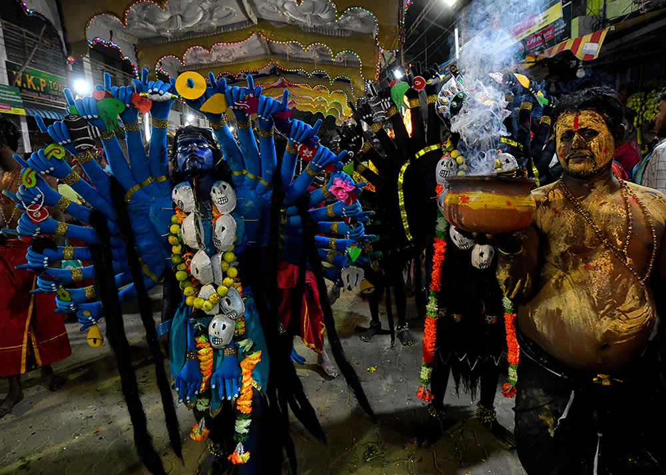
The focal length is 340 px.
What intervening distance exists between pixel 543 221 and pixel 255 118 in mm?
1707

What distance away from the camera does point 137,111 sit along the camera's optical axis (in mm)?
1787

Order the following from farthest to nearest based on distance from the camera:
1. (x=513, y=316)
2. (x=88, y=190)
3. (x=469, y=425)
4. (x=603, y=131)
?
(x=469, y=425)
(x=513, y=316)
(x=88, y=190)
(x=603, y=131)

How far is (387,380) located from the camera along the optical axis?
338cm

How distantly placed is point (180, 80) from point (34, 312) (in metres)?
2.94

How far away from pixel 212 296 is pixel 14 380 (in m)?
2.80

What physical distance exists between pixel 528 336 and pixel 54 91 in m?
12.1

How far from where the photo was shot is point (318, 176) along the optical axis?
7.88 ft

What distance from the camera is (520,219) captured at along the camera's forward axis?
118 cm

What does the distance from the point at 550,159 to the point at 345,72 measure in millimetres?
3805

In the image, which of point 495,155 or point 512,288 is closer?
point 512,288

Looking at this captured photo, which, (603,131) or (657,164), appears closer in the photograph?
(603,131)

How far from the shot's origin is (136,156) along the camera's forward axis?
1882 mm

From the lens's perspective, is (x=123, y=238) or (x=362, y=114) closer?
(x=123, y=238)

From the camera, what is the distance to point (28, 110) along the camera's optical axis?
27.4ft

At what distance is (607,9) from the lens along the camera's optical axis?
609cm

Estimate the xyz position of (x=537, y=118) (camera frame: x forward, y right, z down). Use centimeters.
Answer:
(261, 155, -90)

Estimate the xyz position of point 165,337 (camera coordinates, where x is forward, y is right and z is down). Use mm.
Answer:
(2139, -1041, 623)

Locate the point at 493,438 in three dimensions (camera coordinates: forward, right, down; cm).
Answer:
(255, 119, 149)

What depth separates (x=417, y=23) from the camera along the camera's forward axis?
1170cm

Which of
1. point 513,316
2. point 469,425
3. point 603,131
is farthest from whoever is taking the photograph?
point 469,425

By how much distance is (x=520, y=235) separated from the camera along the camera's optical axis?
1.35 m

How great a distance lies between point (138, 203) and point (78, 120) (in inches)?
19.1
